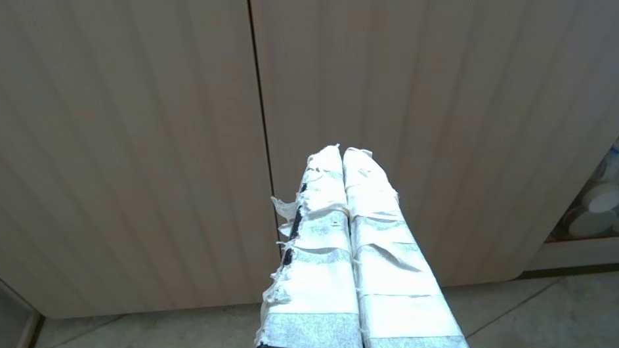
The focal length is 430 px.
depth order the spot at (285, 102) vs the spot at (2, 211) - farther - The spot at (2, 211).
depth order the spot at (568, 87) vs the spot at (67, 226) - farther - The spot at (67, 226).
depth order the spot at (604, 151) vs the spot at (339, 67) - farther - The spot at (604, 151).
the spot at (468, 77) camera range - 0.42 meters.
